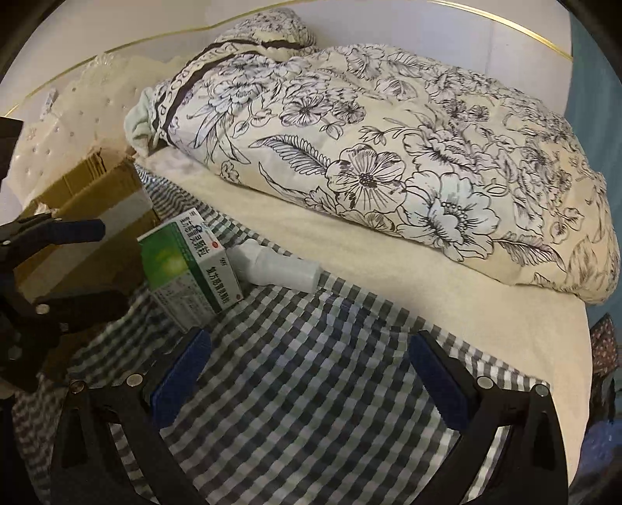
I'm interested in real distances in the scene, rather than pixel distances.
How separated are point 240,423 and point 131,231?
0.228 m

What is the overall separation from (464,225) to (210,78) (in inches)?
20.67

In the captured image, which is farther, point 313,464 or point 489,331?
point 489,331

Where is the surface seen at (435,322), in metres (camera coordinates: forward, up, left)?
(0.221, -0.064, -0.131)

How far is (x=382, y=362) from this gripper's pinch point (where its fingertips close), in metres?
0.100

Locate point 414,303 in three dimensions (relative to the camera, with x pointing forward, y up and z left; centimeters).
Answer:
(24.1, -4.7, -11.3)

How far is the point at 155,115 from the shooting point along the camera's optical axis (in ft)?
1.465

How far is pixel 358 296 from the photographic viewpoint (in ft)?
0.782

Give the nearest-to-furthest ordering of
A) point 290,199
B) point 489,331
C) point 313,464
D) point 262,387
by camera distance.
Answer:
point 313,464, point 262,387, point 489,331, point 290,199

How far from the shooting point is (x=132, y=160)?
187 mm

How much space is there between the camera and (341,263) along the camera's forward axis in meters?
0.285

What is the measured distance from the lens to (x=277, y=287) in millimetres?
259

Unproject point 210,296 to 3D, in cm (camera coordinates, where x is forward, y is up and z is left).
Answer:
(21.3, -3.4, 9.5)

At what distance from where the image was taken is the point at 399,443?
14.0cm

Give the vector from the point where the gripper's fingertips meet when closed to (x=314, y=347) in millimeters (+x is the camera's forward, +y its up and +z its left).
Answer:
(79, -43, -3)

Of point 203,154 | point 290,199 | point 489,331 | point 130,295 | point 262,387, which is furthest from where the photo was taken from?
point 203,154

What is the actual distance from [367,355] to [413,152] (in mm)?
243

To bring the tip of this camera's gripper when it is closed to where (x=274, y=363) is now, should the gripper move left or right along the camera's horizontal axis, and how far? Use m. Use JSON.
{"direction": "left", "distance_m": 0.034}

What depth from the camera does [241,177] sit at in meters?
0.369

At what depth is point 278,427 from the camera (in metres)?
0.160

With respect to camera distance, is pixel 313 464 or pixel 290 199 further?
pixel 290 199

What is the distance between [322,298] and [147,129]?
0.769 metres

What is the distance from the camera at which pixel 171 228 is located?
0.215 metres

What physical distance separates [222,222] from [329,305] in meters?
0.205

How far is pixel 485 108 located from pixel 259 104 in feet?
1.368

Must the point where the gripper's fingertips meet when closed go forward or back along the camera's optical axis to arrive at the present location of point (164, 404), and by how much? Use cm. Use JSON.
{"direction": "back", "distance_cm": 7.0}

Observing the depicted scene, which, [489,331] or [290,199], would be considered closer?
[489,331]
